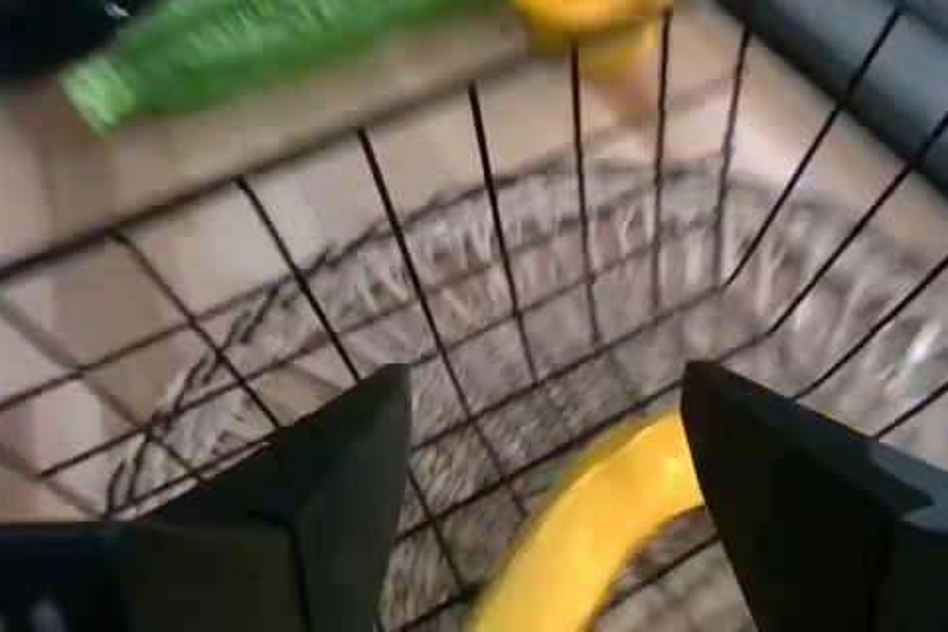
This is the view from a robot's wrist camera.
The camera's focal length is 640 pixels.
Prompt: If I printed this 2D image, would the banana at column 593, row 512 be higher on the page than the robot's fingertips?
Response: no

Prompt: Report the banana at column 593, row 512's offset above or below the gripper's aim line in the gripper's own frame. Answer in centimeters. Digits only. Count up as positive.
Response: -6.4

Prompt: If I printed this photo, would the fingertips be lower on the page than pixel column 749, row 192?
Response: yes

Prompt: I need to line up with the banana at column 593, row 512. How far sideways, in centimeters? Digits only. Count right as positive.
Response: +1.5

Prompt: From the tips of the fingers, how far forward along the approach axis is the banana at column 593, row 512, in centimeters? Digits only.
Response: 4.4

